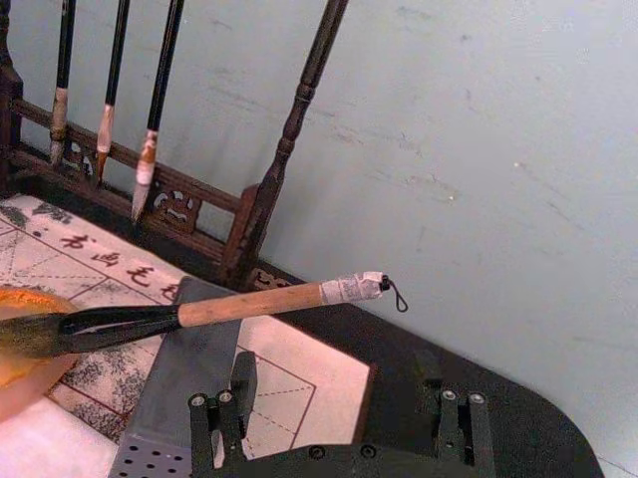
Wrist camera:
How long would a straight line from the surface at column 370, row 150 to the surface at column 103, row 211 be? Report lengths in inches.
approximately 11 inches
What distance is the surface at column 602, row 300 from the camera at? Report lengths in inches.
approximately 15 inches
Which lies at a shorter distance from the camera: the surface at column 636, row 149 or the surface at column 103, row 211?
the surface at column 636, row 149
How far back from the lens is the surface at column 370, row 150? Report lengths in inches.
approximately 15 inches
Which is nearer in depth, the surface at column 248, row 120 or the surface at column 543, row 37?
the surface at column 543, row 37
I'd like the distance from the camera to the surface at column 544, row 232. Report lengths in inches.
approximately 15 inches
